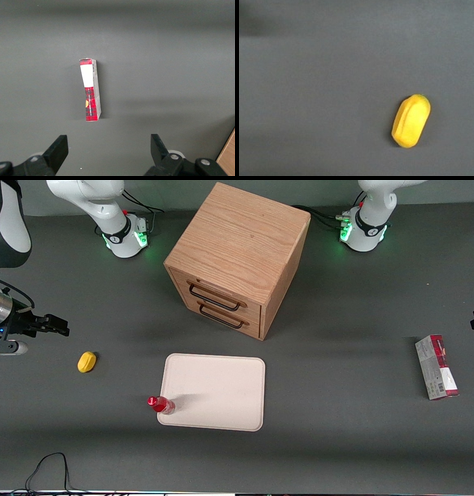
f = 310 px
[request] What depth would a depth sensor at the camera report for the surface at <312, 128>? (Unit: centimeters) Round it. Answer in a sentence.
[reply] The camera is 50cm from the surface at <312, 128>.
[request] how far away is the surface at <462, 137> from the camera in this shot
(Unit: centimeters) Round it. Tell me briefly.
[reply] Around 51cm.
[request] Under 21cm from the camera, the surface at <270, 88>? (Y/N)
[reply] N.
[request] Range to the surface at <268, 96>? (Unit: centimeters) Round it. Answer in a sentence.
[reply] That's 49cm.
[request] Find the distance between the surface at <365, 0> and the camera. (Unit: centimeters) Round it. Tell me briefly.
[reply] Estimated at 48cm.
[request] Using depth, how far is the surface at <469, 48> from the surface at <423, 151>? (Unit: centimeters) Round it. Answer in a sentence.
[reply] My estimate is 18cm.
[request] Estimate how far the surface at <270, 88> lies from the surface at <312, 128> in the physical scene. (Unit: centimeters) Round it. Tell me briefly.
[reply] Somewhere around 9cm.
